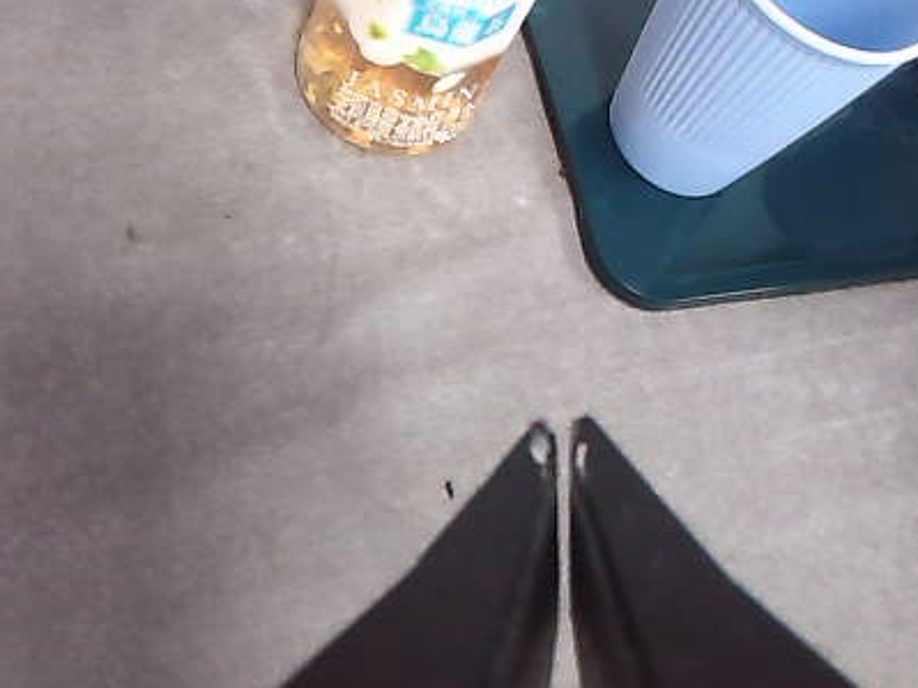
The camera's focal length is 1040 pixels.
Is the fingertip distance to the tray at (882, 199) shorter than 170 mm? Answer yes or no.
=> No
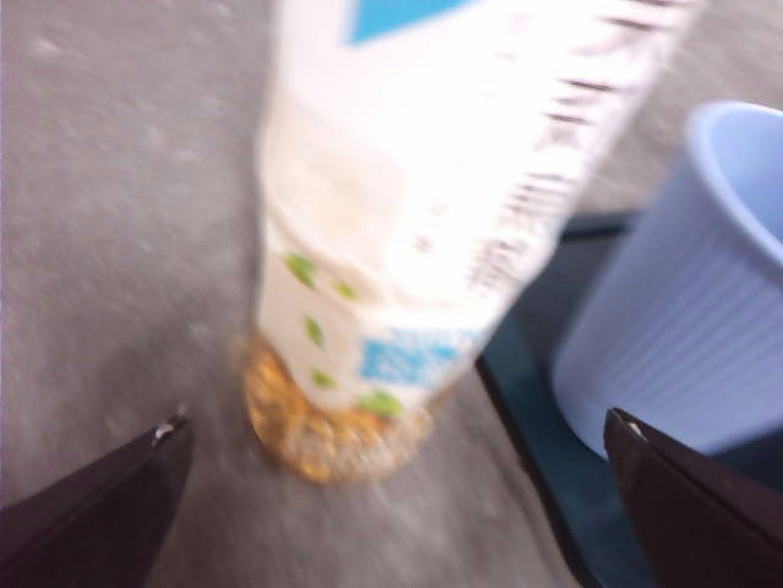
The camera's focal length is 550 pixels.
Is the fingertip distance to the bottle at (436, 131) shorter than 100 mm? Answer yes or no.
=> Yes
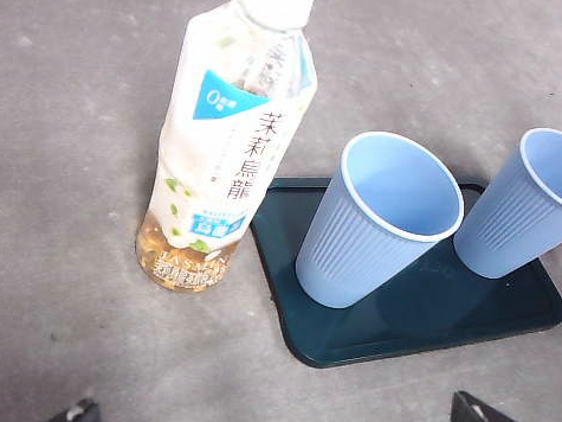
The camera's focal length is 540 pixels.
Is the fingertip distance to the tray at (435, 305) shorter than 650 mm? Answer yes or no.
=> Yes
